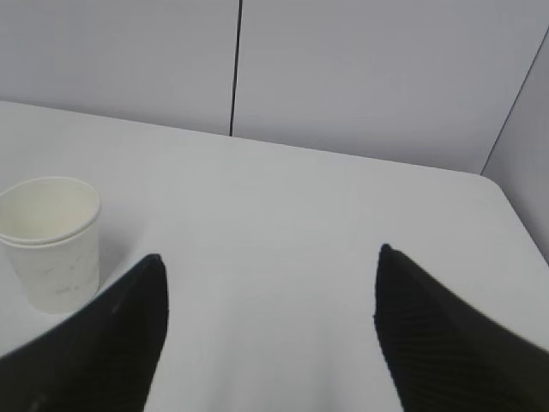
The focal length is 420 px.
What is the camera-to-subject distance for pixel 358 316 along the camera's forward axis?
14.27 inches

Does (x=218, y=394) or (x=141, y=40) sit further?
(x=141, y=40)

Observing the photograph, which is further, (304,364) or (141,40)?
(141,40)

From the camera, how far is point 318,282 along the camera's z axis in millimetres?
388

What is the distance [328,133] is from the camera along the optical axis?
0.601 m

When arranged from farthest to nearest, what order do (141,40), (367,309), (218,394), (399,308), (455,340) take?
(141,40) > (367,309) > (218,394) > (399,308) > (455,340)

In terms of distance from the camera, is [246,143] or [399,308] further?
[246,143]

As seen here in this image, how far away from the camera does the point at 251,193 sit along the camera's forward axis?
19.09 inches

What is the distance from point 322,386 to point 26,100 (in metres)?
0.548

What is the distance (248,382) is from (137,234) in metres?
0.182

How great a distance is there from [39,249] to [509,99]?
0.569 m

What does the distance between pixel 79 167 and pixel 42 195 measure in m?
0.172

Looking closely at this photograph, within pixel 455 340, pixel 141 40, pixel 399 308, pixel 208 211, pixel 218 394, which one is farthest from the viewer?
pixel 141 40

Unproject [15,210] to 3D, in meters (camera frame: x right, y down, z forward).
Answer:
(-0.185, 0.014, 0.301)

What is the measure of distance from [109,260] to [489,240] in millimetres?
395

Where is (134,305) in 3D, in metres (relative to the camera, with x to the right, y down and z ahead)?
(-0.032, 0.026, 0.094)

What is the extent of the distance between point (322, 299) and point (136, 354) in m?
0.295

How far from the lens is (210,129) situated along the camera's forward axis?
0.600 metres

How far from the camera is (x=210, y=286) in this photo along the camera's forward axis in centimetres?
36.9

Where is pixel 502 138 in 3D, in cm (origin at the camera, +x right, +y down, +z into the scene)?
(31.4, -7.2, 59.0)

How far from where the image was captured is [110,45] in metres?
0.541

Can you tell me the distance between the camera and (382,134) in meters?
0.599

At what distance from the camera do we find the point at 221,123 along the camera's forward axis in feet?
1.948
